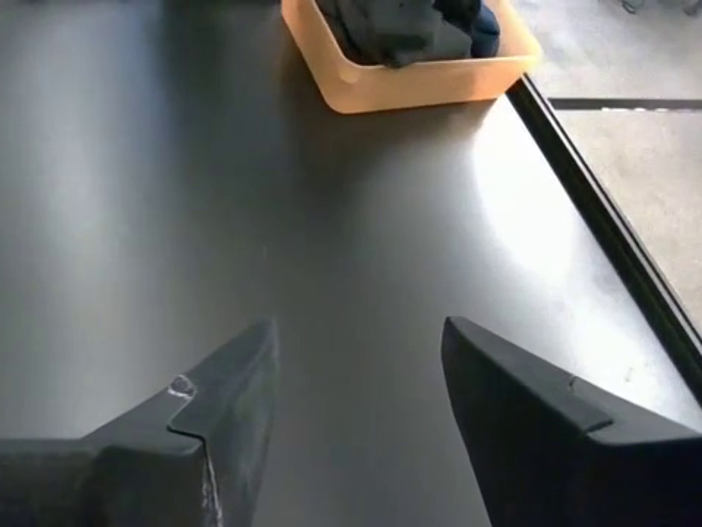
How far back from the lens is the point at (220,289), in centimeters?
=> 35.6 cm
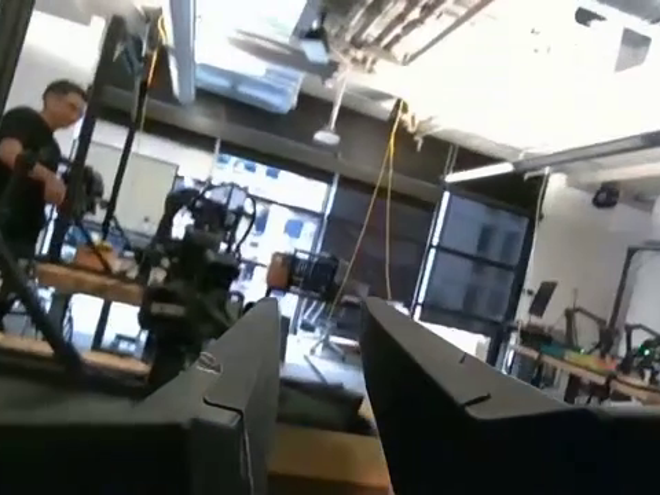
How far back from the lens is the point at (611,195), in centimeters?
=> 496.7 cm
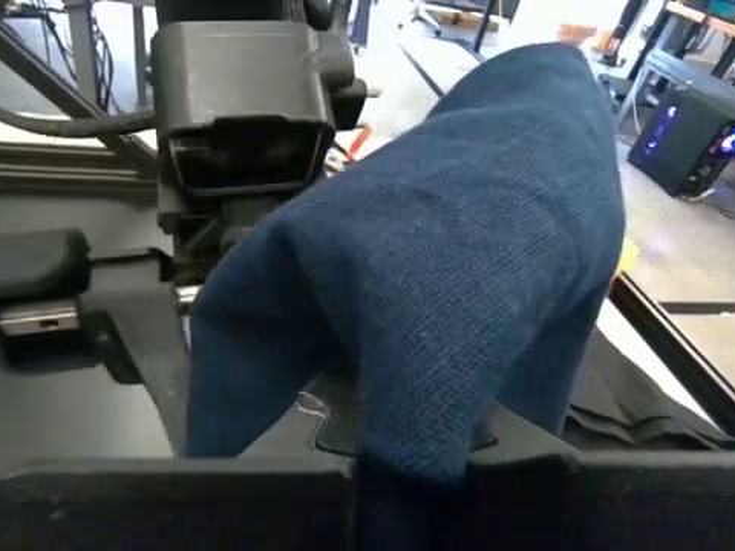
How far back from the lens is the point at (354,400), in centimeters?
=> 7.3 cm
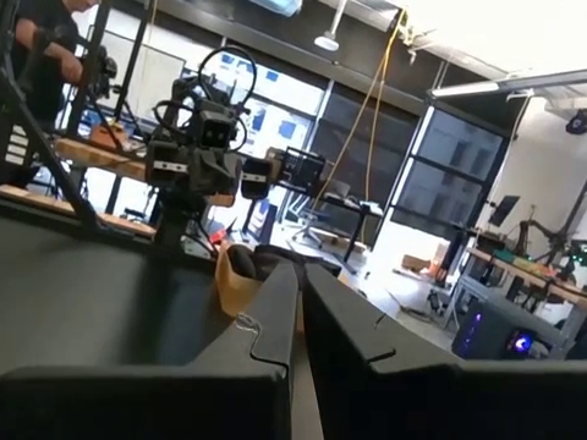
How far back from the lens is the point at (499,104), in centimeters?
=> 501.2 cm
